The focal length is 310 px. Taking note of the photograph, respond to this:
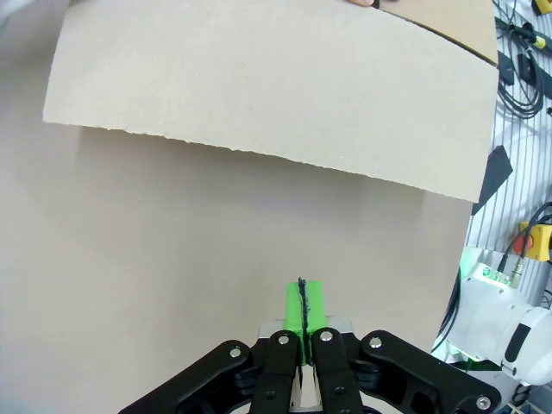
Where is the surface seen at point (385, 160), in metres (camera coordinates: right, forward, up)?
(0.074, 0.200, 0.034)

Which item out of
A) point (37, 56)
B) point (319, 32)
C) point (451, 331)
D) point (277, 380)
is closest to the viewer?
point (277, 380)

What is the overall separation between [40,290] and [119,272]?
10.2 centimetres

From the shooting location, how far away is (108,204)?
0.263 meters

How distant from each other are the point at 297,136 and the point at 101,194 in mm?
192

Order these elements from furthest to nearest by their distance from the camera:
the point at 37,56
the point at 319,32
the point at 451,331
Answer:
the point at 451,331 > the point at 37,56 > the point at 319,32

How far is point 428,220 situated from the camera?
319 millimetres

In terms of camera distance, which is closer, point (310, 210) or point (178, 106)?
point (178, 106)

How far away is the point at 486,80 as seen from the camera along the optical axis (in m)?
0.197

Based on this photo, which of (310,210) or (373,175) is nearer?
(373,175)

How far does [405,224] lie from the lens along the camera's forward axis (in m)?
0.314

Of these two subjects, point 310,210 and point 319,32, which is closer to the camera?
point 319,32

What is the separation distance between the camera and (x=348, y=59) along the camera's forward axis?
183mm

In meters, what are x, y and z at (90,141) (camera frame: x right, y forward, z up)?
(-0.174, 0.254, 0.065)

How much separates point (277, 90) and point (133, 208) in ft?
0.565

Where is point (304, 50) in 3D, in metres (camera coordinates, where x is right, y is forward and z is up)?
(0.019, 0.179, 0.101)

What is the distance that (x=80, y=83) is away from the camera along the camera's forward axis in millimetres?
169

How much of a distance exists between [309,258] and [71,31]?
282 mm

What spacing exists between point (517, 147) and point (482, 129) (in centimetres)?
46.0

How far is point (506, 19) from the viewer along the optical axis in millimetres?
471

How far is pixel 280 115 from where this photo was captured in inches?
7.37

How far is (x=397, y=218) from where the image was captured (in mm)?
311

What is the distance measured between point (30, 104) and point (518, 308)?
2.265 feet
